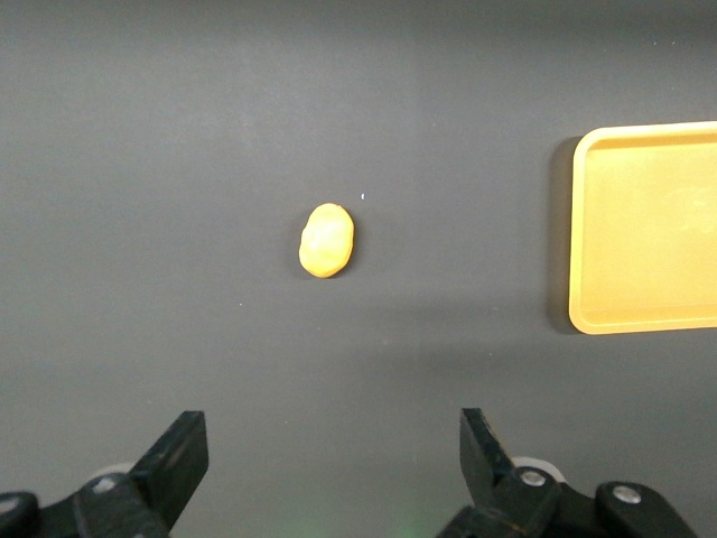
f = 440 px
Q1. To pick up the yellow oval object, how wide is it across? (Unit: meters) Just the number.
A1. 0.063

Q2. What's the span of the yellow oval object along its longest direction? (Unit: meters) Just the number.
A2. 0.090

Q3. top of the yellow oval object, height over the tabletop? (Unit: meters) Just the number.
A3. 0.052

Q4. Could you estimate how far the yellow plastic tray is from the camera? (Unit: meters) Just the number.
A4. 0.567

